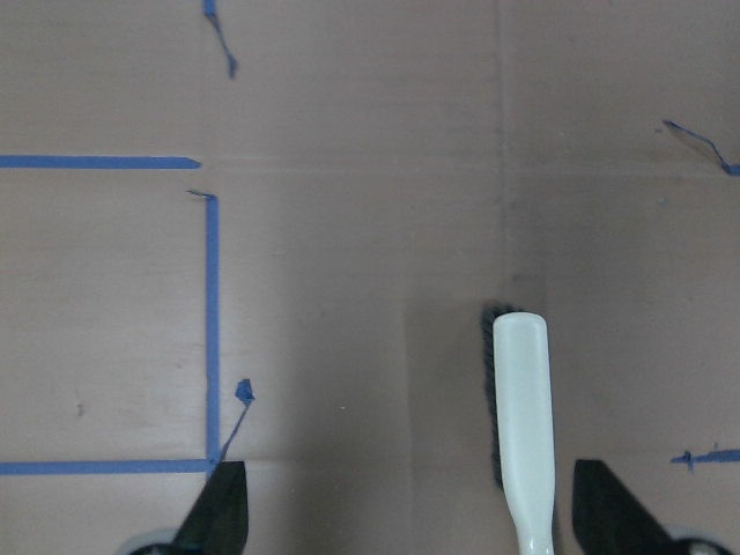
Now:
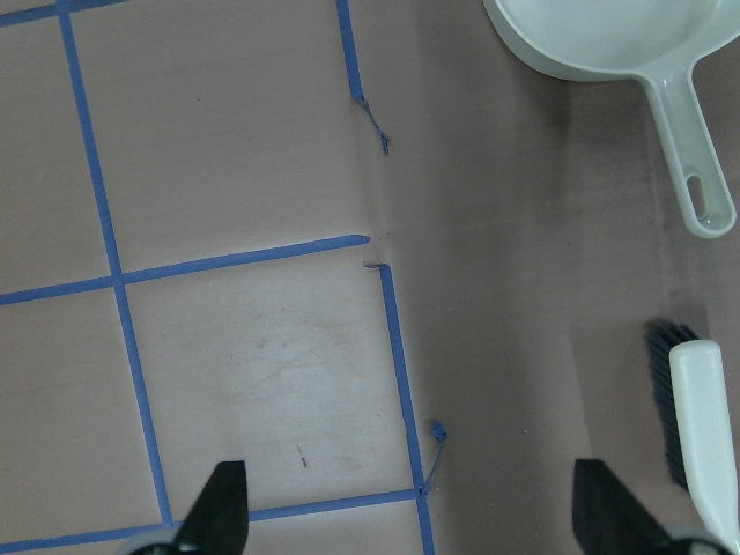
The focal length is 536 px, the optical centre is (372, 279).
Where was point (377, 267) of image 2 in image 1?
[204, 197]
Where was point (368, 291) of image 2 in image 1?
[189, 222]
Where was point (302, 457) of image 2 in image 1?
[78, 403]
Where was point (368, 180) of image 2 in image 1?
[210, 103]
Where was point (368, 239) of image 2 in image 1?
[198, 165]
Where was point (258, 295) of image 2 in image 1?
[62, 206]
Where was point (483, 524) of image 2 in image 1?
[279, 511]
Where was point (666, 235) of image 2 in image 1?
[513, 214]
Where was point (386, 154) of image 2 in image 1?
[232, 78]
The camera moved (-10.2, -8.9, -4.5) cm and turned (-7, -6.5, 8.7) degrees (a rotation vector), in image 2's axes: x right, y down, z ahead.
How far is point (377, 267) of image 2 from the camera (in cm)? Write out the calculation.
Same point in image 1: (204, 197)
Lens distortion: small
Corrected for the turn = (204, 197) rotated by (7, 6.5, -8.7) degrees = (250, 154)
Disparity in x = 250 - 377 = -127 px
Pixels from centre = 250 - 372 = -122 px
Depth = (focal length * move right - pixels from centre * move ahead) / disparity = (536 * (-10.2) - (-122) * (-4.5)) / (-127) = (-5467.2 - 549) / (-127) = -6016.2 / (-127) = 47.4 cm
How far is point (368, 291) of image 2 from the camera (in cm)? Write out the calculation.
Same point in image 1: (189, 222)
Lens distortion: small
Corrected for the turn = (189, 222) rotated by (7, 6.5, -8.7) degrees = (241, 181)
Disparity in x = 241 - 368 = -127 px
Pixels from centre = 241 - 372 = -131 px
Depth = (focal length * move right - pixels from centre * move ahead) / disparity = (536 * (-10.2) - (-131) * (-4.5)) / (-127) = (-5467.2 - 589.5) / (-127) = -6056.7 / (-127) = 47.7 cm
